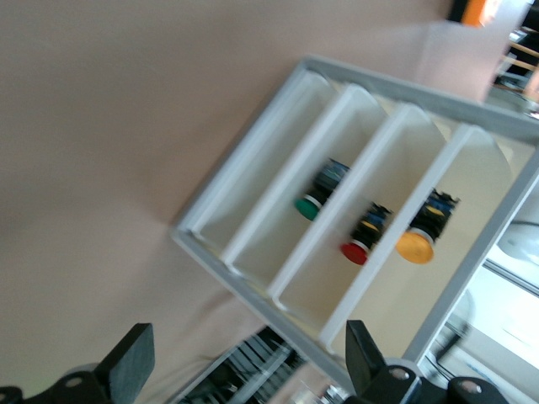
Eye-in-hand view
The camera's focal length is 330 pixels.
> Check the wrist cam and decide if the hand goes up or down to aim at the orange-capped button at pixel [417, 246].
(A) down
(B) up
(B)
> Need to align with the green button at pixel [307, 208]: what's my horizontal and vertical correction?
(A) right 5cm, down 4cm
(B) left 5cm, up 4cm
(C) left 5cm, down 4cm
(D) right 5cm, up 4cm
(D)
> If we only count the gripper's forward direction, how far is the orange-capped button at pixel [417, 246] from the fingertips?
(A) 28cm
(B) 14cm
(B)
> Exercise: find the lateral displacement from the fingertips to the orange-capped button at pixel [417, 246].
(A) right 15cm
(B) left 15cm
(A)
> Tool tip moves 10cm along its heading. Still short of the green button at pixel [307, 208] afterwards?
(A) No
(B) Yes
(B)
